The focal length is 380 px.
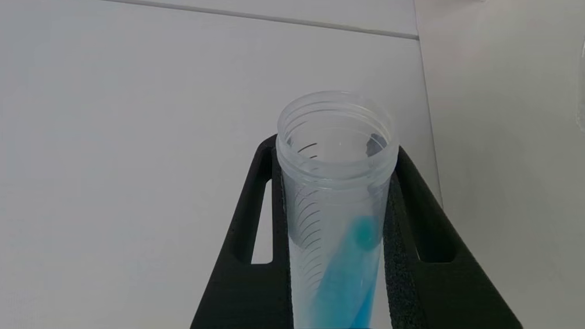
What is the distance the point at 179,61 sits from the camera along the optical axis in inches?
13.05

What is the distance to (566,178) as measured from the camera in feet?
0.82

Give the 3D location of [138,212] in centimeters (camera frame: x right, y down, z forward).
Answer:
(-12.1, 3.8, 29.7)

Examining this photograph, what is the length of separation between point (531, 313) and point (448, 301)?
27.1 centimetres

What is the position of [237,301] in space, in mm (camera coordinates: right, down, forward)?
(-10, 26, 71)

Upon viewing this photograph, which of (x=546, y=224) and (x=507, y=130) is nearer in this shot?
(x=546, y=224)

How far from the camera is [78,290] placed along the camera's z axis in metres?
0.28

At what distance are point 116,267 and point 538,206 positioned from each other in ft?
1.04

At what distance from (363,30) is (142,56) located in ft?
0.71

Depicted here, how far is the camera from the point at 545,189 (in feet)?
0.87

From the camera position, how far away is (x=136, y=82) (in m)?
0.32

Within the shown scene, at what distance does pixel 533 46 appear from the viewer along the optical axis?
263 millimetres

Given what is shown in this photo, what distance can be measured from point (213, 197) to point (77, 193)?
10.3 cm

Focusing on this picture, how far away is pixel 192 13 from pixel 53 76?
12.8cm

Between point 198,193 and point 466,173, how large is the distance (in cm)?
24.6

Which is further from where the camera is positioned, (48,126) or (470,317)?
(48,126)

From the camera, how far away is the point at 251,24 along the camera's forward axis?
355mm

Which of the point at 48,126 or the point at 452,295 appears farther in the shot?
the point at 48,126

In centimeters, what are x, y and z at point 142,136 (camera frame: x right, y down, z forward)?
(-12.3, -2.3, 31.1)

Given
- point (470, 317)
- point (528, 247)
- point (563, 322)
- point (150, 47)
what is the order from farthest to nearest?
point (150, 47), point (528, 247), point (563, 322), point (470, 317)

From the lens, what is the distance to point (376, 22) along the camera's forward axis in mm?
389

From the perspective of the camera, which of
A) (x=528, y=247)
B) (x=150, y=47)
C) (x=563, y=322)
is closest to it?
(x=563, y=322)

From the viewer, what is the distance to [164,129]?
0.32 metres
